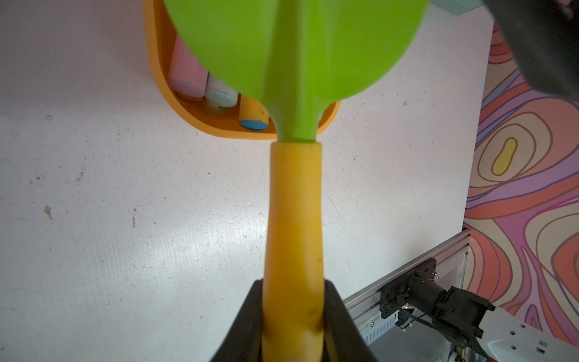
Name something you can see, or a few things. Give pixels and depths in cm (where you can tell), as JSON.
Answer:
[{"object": "storage box", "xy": [156, 72], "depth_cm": 13.3}, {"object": "shovel", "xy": [296, 204]}]

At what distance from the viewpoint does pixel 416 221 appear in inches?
17.53

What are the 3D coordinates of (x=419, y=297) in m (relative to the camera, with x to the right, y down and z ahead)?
(0.266, 0.232, 0.418)

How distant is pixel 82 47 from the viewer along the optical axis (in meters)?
0.156

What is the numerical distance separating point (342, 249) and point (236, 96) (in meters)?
0.283

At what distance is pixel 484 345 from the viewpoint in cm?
31.1

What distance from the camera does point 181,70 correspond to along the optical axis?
0.461 feet

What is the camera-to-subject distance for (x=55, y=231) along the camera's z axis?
167 mm

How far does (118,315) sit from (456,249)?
0.752m

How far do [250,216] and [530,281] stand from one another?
73.8 centimetres

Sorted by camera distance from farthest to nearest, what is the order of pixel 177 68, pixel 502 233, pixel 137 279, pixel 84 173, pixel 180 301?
1. pixel 502 233
2. pixel 180 301
3. pixel 137 279
4. pixel 84 173
5. pixel 177 68

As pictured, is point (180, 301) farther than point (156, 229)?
Yes

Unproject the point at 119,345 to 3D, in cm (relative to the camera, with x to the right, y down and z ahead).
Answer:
(-17.2, 15.9, 20.4)

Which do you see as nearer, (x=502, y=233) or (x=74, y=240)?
(x=74, y=240)

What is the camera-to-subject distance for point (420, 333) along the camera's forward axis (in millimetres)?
546

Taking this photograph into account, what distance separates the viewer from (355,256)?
0.363 m

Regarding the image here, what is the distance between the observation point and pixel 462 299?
362 mm

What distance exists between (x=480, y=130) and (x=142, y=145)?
76.9 centimetres
